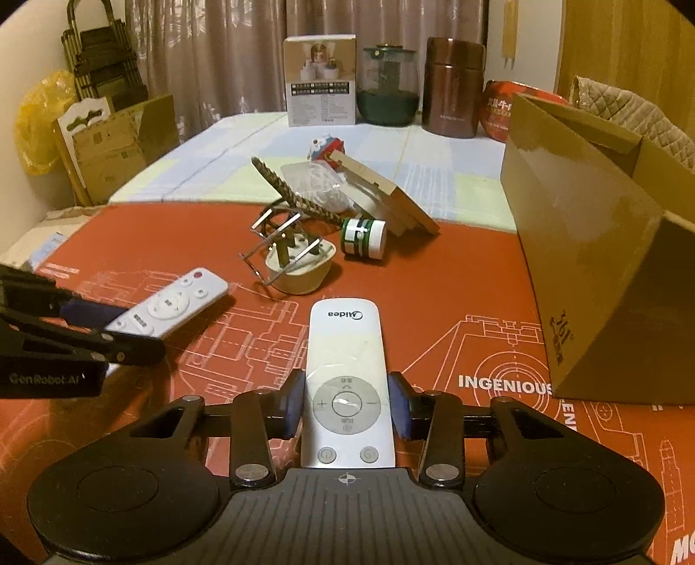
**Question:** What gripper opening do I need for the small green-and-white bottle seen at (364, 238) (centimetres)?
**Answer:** 3.5 centimetres

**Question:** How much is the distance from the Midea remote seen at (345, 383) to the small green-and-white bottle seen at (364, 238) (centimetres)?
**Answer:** 14.2 centimetres

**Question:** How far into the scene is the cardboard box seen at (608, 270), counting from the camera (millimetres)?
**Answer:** 120 millimetres

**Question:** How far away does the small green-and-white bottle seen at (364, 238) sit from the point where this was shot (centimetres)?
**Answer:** 25.1 centimetres

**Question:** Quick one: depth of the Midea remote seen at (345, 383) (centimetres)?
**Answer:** 13.7 centimetres

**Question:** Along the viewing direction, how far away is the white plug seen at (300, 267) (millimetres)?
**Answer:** 232 millimetres

